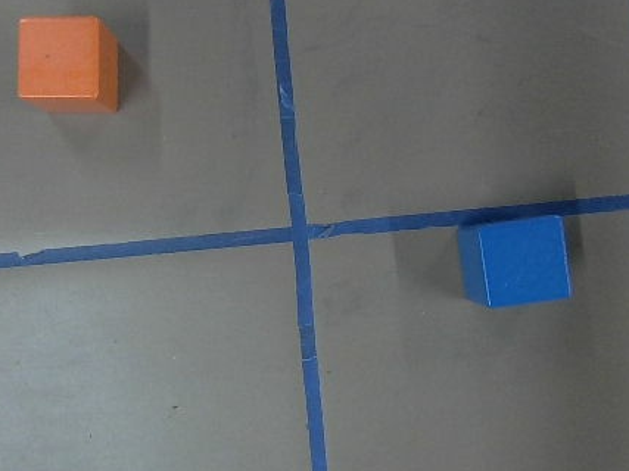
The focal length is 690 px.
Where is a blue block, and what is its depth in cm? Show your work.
Location: (516, 265)
Opposite edges: (463, 269), (565, 256)
Apparent span = sqrt((565 - 463)^2 + (269 - 256)^2) = 103 px
True span: about 6.0 cm
Distance = focal length * true span / apparent span = 690 * 6.0 / 103 = 40.2 cm
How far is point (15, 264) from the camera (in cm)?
46.4
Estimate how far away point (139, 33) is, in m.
0.454
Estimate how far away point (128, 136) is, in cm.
45.7
